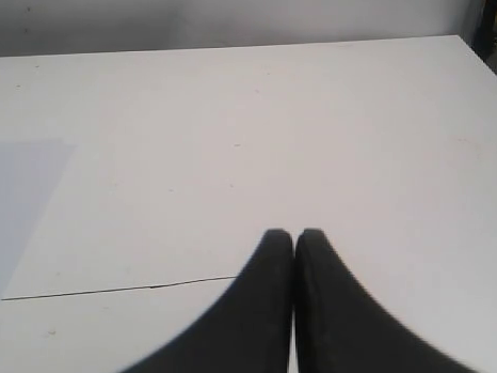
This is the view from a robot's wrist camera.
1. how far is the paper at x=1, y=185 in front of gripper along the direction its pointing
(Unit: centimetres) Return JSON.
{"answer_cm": 30.5}
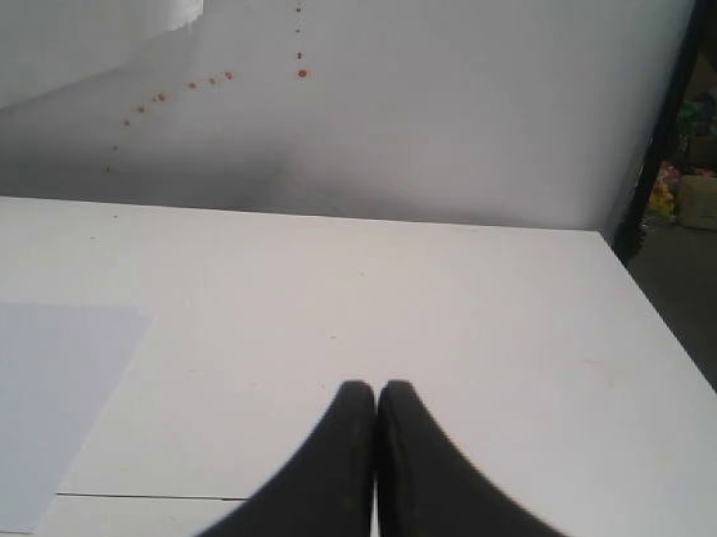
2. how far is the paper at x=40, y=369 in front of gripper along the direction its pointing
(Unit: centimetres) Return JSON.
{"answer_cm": 30.7}
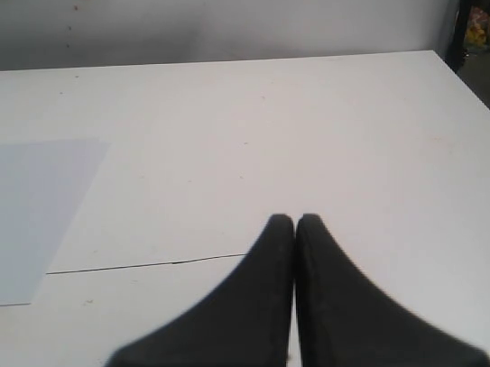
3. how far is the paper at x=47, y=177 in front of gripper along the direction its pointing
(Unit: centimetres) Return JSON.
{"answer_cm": 30.5}
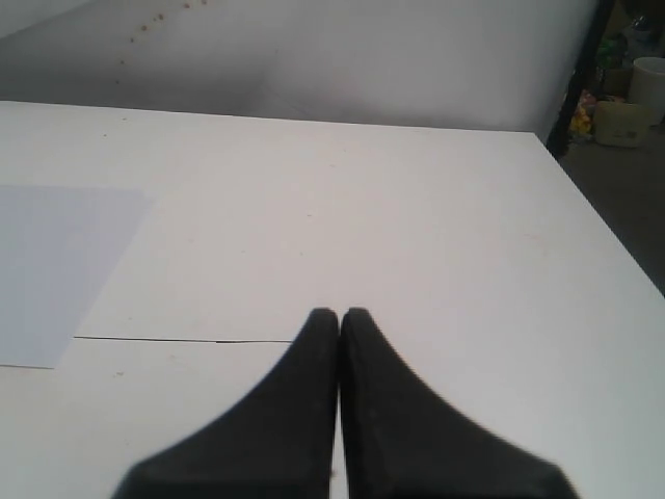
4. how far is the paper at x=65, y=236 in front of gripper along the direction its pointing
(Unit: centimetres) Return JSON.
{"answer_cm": 30.9}
